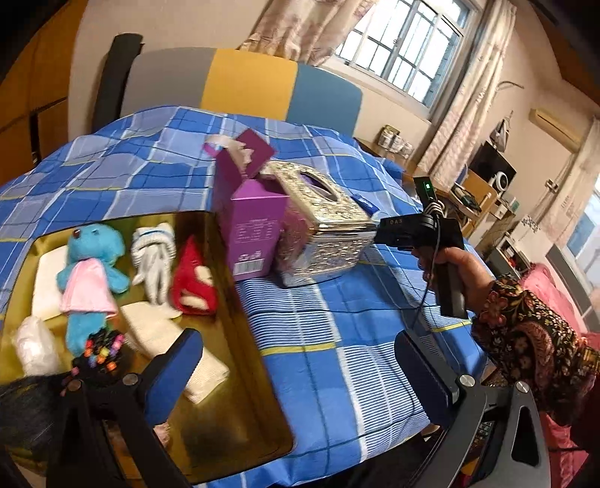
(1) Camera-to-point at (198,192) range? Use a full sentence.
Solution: Measured from the camera, the point at (198,192) is 38.4 cm away.
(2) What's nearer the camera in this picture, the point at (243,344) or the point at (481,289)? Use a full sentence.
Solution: Comparing the point at (243,344) with the point at (481,289), the nearer to the camera is the point at (243,344).
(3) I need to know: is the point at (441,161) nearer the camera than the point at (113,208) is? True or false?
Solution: False.
